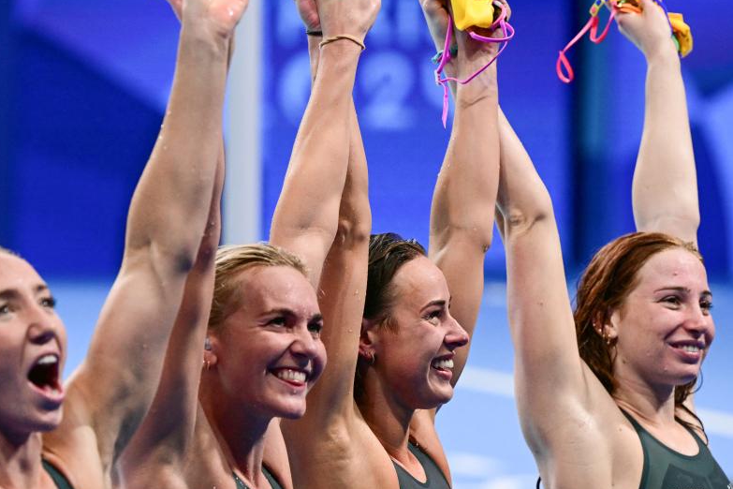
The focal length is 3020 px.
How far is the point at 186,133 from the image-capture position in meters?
4.79

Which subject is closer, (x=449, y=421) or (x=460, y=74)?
(x=460, y=74)

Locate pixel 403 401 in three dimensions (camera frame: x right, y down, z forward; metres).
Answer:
(0.07, 0.30, 5.77)

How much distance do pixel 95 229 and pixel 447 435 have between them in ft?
24.2

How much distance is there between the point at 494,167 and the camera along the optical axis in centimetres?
615

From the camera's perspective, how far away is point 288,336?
5.02 metres

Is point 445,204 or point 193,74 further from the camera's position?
point 445,204

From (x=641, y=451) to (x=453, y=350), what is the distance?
0.50m

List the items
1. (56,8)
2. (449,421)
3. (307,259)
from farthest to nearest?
(56,8)
(449,421)
(307,259)

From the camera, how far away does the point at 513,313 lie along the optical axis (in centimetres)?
599

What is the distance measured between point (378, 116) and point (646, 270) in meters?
17.9

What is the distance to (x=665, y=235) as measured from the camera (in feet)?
20.9

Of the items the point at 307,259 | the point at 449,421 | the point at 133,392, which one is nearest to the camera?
the point at 133,392

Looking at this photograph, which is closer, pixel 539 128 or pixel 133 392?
pixel 133 392

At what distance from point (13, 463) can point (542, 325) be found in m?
1.78

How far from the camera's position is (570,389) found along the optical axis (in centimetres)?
592

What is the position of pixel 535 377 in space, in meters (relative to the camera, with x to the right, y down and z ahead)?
(0.33, 0.26, 5.90)

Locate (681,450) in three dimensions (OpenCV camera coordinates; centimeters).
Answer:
(64, 42, 615)

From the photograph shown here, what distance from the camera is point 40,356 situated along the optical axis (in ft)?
13.9

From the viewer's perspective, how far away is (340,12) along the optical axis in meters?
5.94

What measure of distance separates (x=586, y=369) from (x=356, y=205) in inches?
23.5

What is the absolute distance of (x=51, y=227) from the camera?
24.0 meters

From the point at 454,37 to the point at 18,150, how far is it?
57.1 feet
